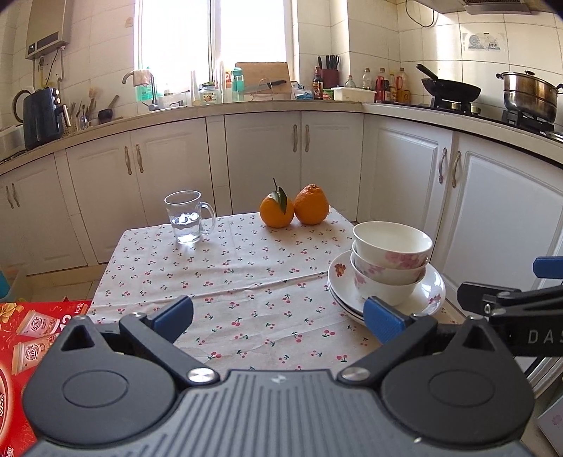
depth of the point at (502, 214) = 63.2cm.
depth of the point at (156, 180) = 116.2cm.
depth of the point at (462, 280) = 85.0cm.
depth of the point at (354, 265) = 33.5cm.
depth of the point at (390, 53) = 136.5cm.
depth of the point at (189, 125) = 109.0cm.
